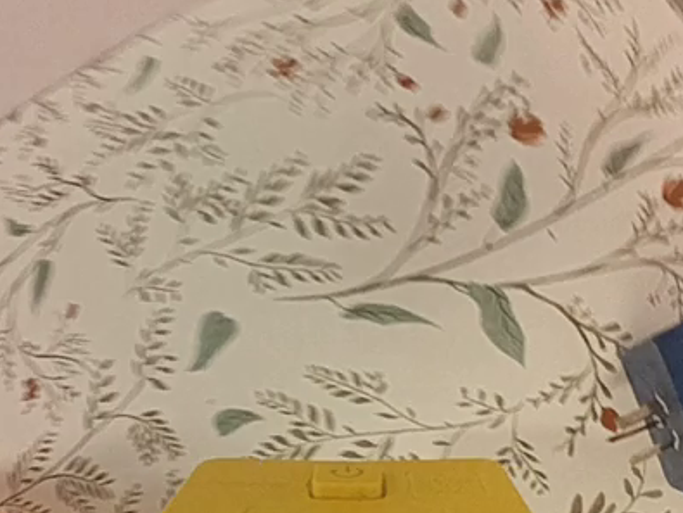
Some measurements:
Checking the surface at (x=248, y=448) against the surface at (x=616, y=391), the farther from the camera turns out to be the surface at (x=248, y=448).
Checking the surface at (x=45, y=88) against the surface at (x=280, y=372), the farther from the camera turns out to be the surface at (x=45, y=88).
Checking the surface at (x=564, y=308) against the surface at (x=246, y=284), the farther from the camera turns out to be the surface at (x=246, y=284).
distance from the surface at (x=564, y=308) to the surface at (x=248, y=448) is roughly 0.15 m
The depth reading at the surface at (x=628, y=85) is 0.25 m.
